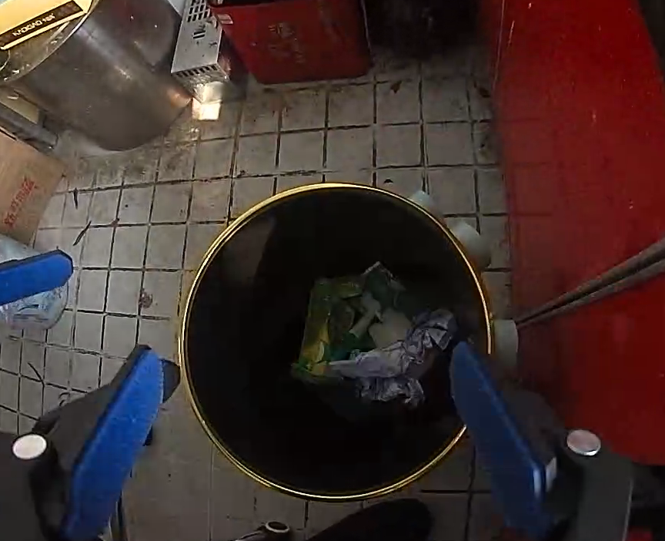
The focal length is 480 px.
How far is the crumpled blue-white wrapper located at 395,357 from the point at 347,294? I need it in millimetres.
104 mm
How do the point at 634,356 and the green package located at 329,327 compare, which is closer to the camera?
the point at 634,356
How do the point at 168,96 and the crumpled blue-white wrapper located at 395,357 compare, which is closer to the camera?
the crumpled blue-white wrapper located at 395,357
